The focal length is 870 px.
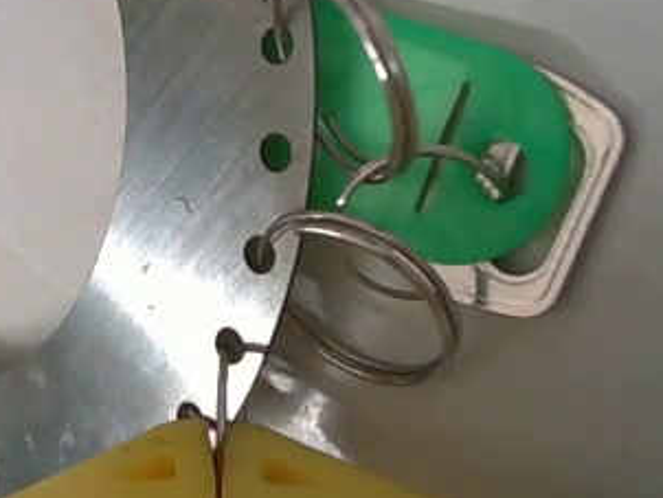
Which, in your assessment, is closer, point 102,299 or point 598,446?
point 598,446

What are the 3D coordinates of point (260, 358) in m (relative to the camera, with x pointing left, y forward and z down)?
(0.008, 0.097, 0.012)

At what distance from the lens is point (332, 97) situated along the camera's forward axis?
3.59 inches

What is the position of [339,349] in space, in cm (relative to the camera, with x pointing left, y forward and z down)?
(-0.1, 10.0, 1.1)

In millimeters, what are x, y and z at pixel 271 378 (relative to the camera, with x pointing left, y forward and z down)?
(8, 107, 16)

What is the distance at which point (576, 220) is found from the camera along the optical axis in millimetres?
85

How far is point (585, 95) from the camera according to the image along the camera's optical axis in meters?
0.082

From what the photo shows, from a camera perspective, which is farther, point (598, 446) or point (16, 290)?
point (16, 290)

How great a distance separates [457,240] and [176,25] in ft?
0.133

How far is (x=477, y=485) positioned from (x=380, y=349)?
0.055ft

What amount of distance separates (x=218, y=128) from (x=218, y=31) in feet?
0.036

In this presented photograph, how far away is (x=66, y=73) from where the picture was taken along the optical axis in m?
0.117

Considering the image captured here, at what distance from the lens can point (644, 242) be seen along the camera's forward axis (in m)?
0.083

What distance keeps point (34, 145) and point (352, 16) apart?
5.9 centimetres

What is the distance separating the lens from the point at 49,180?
121 mm

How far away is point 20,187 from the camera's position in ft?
0.409

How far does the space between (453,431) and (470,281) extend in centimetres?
1.7

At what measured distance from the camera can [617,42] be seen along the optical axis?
8.2 centimetres

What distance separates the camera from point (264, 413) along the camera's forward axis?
108 mm
